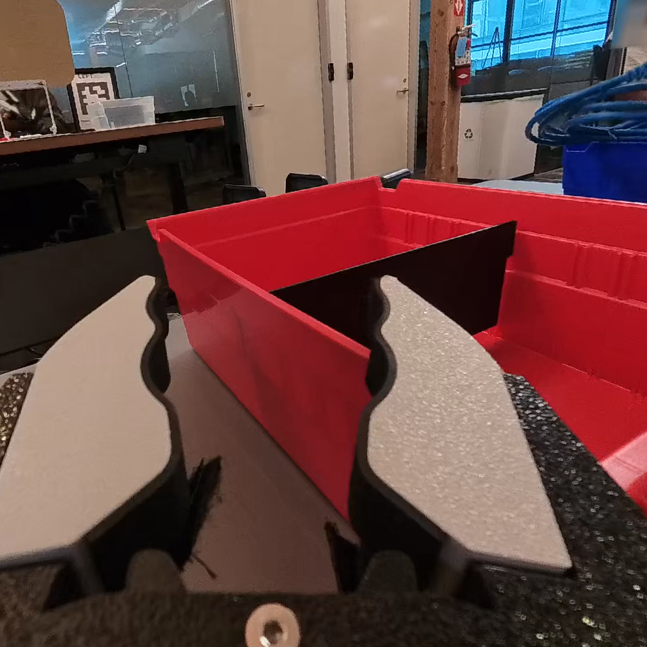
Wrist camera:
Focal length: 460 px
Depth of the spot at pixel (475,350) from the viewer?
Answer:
10.2 centimeters
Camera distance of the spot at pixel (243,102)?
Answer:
391.8 centimeters
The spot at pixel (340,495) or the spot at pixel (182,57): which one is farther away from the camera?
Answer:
the spot at pixel (182,57)
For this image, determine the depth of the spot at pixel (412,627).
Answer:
5.3 centimeters
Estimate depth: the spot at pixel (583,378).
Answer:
29.7 centimeters
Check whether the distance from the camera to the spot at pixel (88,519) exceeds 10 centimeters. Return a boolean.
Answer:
false
